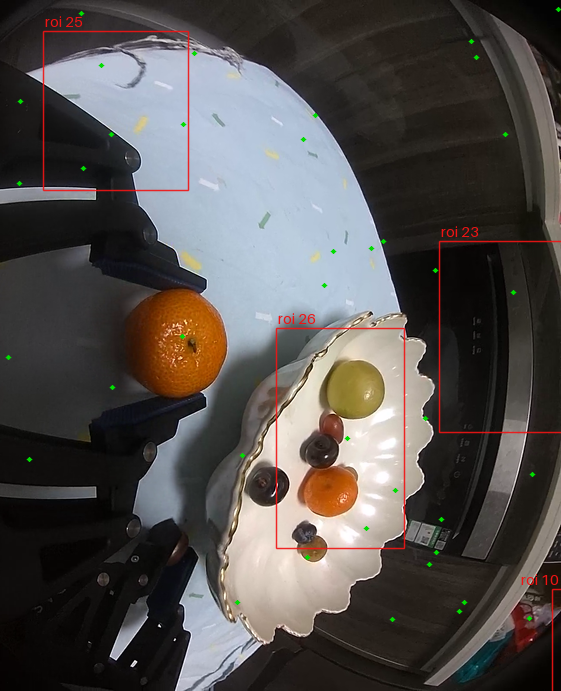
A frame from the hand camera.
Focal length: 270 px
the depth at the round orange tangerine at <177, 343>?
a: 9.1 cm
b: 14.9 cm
a: 9.1 cm
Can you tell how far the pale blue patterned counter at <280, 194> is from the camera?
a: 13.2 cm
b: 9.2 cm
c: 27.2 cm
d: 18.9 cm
d: 18.9 cm
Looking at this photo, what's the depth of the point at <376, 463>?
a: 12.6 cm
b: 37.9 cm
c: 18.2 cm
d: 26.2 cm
d: 26.2 cm
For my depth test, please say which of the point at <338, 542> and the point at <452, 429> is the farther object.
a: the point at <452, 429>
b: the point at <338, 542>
a: the point at <452, 429>
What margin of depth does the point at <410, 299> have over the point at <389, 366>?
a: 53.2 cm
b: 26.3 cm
b: 26.3 cm
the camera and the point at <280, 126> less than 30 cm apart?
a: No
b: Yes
b: Yes
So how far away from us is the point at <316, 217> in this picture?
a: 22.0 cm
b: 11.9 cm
a: 22.0 cm
